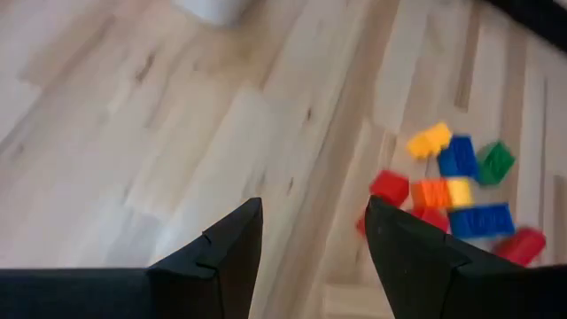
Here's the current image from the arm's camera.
the red block at column 391, row 185 left-right relation to gripper: Right.
the green block at column 494, row 159 left/right of gripper: Right.
the yellow block at column 457, row 184 L-R distance from jaws: 0.169 m to the right.
the red block at column 391, row 185 approach depth from fingertips: 0.159 m.
